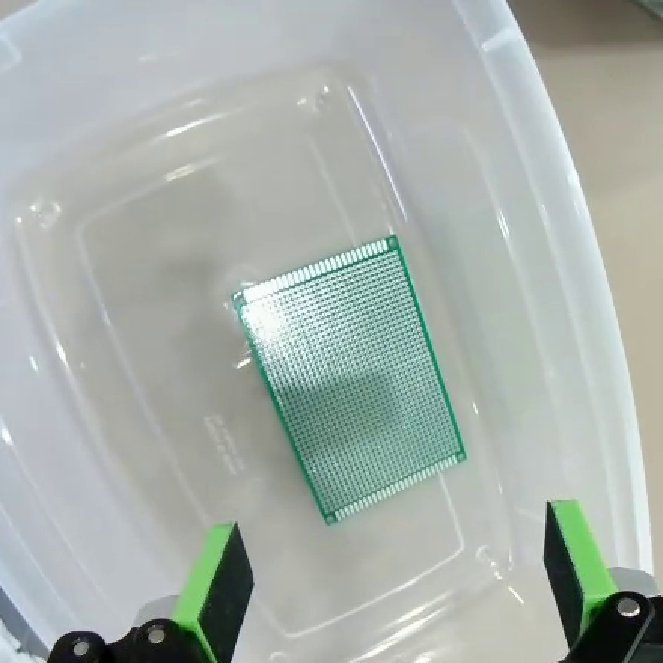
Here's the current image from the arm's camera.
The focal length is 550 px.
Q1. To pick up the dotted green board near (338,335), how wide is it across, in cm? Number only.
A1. 7

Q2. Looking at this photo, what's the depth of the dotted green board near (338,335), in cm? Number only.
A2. 24

